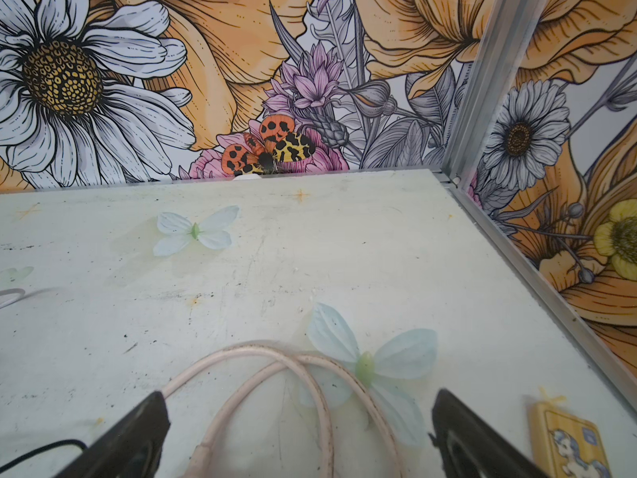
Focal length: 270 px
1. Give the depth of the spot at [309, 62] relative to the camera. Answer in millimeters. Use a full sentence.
The spot at [309, 62] lies at roughly 369 mm from the camera.
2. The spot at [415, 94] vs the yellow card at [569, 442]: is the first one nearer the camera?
No
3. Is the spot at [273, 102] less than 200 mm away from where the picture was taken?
No
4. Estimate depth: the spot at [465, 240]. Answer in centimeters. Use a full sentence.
The spot at [465, 240] sits 31.1 cm from the camera.
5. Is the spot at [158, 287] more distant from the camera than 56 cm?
No
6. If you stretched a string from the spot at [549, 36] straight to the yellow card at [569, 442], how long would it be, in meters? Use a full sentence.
The Euclidean distance from the spot at [549, 36] to the yellow card at [569, 442] measures 0.379 m.
